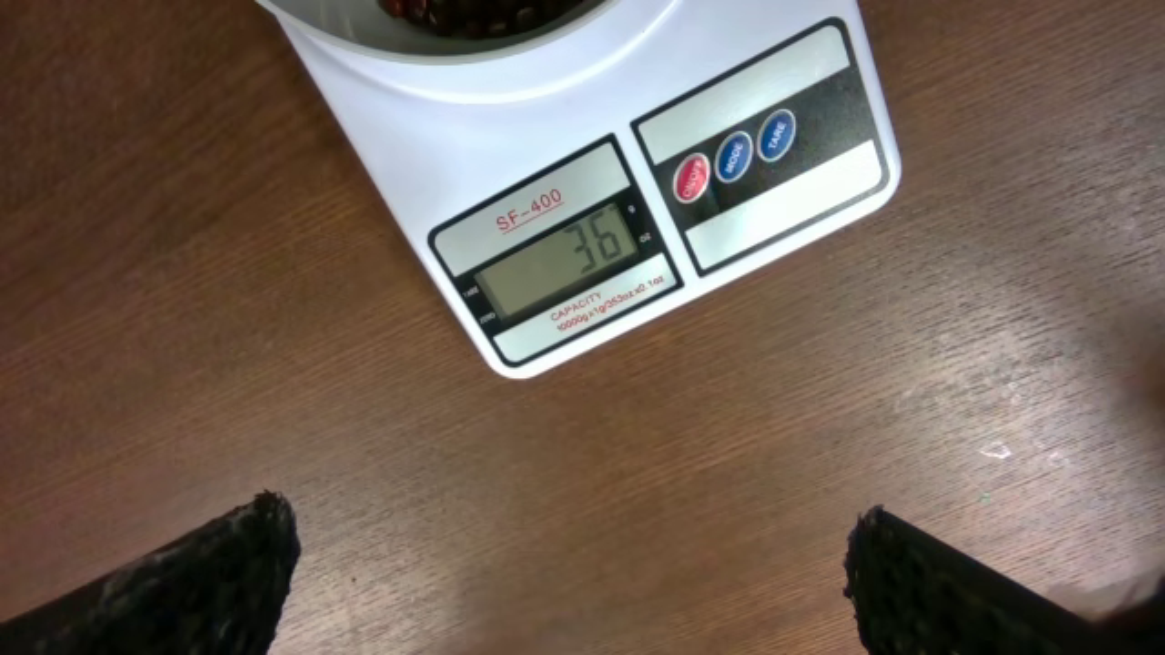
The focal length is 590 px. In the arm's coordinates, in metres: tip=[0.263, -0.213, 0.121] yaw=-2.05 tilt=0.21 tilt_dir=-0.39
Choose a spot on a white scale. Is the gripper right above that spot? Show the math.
White scale: at (608, 161)
Going straight down, the gripper lands at: (587, 343)
Offset right in the image ≈ 0.007 m
Offset up in the image ≈ 0.061 m
Image right, in the arm's axes = (cos(yaw), sin(yaw)) = (cos(-2.05), sin(-2.05)) = (-0.461, -0.887)
Image up, in the arm's axes = (-sin(yaw), cos(yaw)) = (0.887, -0.461)
Move = offset right × image right + offset up × image up = 0.007 × (-0.461, -0.887) + 0.061 × (0.887, -0.461) = (0.051, -0.034) m
Target = tip + move = (0.263, -0.213) + (0.051, -0.034) = (0.314, -0.247) m
Length of the move = √(0.051² + (-0.034)²) = 0.061 m
Lined up (within 0.02 m)? 0.061 ≥ 0.02, so no
